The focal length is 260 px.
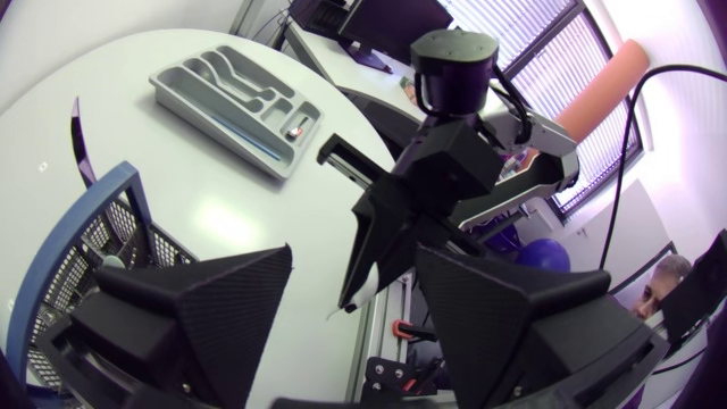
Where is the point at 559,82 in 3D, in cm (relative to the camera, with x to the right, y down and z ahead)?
(215.2, -107.3, 188.0)

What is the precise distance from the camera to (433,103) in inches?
7.47

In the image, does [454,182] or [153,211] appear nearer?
[454,182]

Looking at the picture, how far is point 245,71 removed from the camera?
0.604 m

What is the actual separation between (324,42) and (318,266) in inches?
45.34

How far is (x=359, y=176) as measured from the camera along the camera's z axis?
0.640ft

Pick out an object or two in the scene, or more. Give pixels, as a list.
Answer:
- organizer [182,97]

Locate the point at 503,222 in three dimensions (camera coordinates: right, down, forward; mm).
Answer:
(1143, 279, 1701)

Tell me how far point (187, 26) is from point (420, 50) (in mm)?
1023

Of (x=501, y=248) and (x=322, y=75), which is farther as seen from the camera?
(x=501, y=248)

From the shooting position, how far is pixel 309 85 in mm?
783

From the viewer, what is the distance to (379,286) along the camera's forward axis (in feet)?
0.568

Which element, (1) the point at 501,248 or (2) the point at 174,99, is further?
(1) the point at 501,248

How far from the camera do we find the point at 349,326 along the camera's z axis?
14.92 inches

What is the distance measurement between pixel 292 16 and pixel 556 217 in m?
3.846

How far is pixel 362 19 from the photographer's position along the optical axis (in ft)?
3.326

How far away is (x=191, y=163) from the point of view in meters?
0.385

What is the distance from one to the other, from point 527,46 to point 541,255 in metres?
2.107
